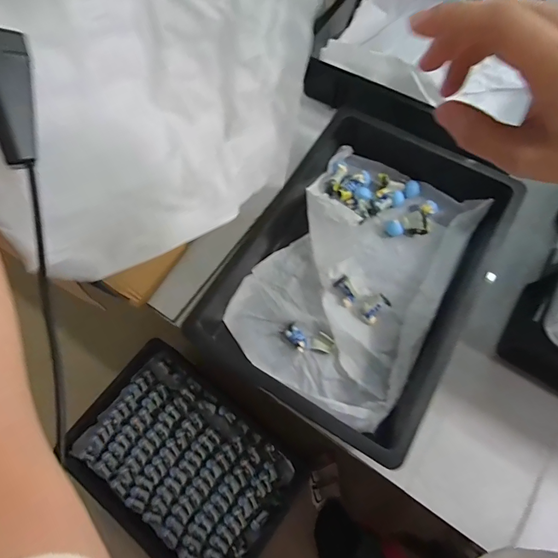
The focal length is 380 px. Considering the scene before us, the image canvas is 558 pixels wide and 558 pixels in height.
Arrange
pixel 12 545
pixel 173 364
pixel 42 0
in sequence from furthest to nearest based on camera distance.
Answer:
pixel 173 364
pixel 42 0
pixel 12 545

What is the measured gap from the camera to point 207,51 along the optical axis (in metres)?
0.32

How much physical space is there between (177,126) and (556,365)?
57.7 cm

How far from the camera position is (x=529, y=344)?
0.54 m

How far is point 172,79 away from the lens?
315mm

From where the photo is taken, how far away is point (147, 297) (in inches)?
21.22

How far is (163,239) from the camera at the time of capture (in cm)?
33.1

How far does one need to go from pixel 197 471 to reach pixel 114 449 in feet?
0.79

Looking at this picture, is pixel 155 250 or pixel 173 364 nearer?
pixel 155 250

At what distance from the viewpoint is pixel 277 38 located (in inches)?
13.38

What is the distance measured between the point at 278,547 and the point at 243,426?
379mm

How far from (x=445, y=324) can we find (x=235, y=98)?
40.8 cm

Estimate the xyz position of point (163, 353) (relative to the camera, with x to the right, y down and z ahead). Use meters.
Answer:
(-0.346, 0.223, 1.130)

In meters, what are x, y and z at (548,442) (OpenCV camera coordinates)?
(0.365, 0.221, 0.509)

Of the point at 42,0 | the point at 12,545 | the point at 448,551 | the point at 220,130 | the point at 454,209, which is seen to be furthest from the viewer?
the point at 454,209

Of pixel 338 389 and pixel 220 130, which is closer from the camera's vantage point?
pixel 220 130

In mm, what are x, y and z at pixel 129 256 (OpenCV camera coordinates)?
(-124, -18, 311)

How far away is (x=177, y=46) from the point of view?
30.7 cm

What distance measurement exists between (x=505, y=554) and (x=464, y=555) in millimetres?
279

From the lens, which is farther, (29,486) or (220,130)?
(220,130)

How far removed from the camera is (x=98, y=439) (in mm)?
1053

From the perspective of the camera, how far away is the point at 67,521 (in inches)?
6.67

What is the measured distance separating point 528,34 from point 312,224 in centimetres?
44.7
